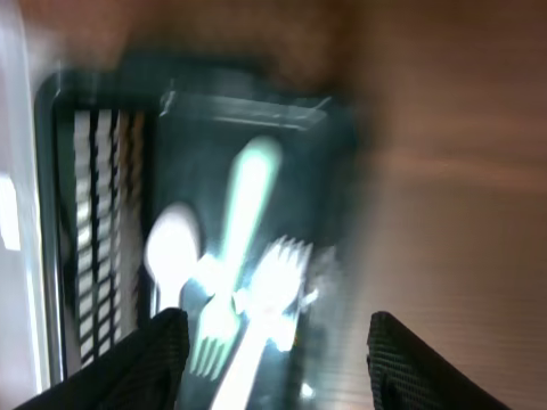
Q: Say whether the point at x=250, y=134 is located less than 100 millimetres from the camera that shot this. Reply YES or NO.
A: NO
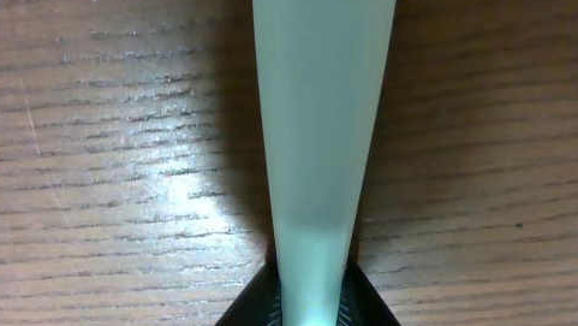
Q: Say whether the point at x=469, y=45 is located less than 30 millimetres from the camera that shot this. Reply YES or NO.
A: NO
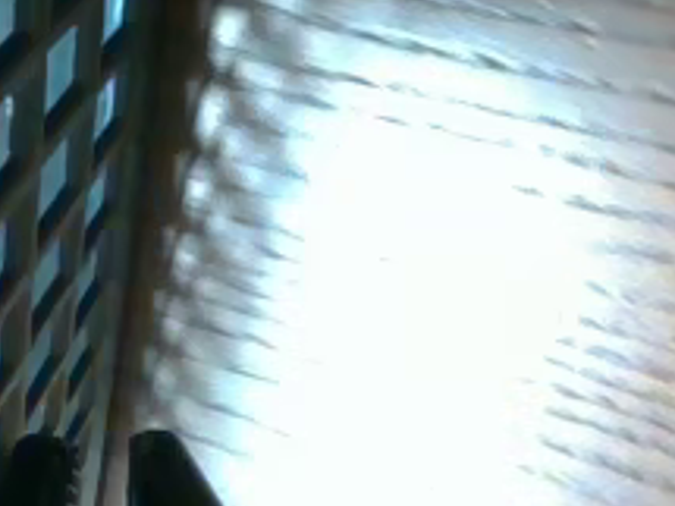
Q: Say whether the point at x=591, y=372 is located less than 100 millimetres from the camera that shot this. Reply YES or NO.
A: NO
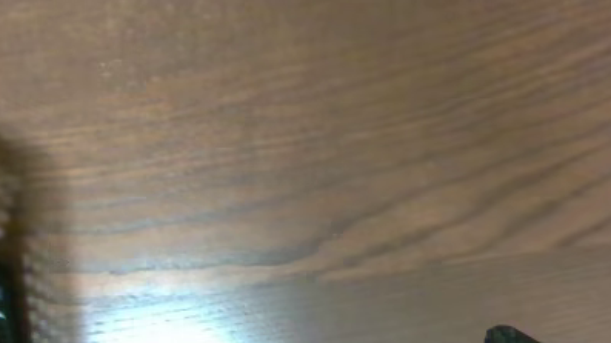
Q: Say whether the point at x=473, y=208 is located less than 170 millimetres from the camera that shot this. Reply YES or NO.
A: NO
